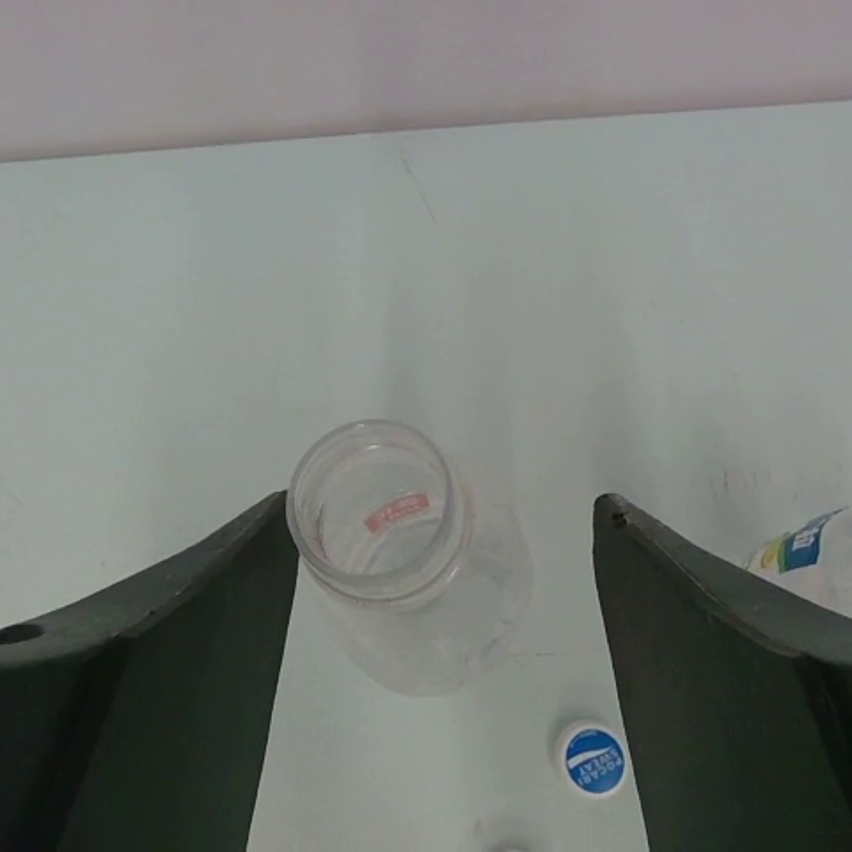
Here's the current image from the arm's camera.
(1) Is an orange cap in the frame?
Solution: No.
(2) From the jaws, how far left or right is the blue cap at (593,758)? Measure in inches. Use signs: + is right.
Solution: 2.4
